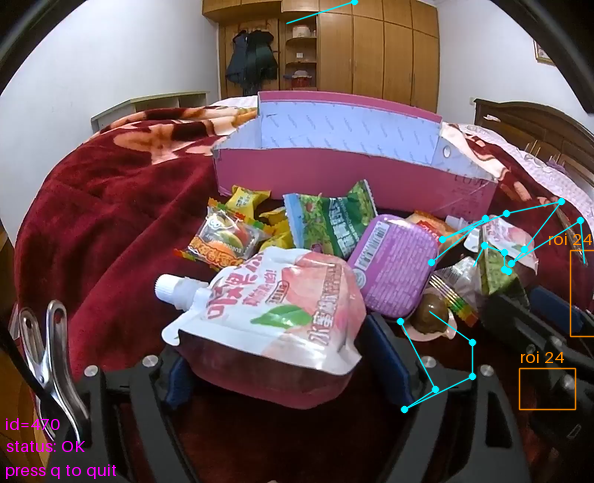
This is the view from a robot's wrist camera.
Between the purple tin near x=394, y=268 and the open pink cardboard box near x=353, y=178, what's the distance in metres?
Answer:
around 0.088 meters
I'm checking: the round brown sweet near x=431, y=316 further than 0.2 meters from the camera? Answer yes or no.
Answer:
no
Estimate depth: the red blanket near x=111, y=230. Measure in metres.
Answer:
around 0.159 meters
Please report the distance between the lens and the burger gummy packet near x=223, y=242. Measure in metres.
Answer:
around 0.140 meters
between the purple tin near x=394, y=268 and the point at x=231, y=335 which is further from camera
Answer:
the purple tin near x=394, y=268
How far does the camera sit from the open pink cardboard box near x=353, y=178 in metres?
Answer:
around 0.171 meters
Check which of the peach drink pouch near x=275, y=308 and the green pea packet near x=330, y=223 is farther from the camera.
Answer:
the green pea packet
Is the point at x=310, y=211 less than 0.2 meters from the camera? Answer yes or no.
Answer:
yes
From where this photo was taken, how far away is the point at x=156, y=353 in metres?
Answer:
around 0.091 meters
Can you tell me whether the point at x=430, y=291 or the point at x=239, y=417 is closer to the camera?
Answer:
the point at x=239, y=417
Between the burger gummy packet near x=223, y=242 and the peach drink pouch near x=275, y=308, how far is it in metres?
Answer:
around 0.074 meters
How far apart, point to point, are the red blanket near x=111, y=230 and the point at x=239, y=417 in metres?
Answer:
around 0.183 meters
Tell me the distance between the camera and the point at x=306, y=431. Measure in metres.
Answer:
around 0.074 meters
